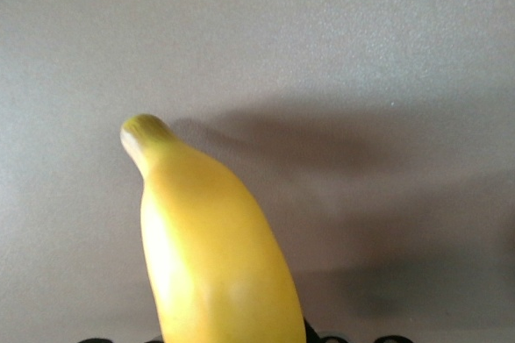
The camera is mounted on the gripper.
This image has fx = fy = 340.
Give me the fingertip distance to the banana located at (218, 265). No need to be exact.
Approx. 3 inches.
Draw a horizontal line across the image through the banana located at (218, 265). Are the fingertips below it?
Yes.
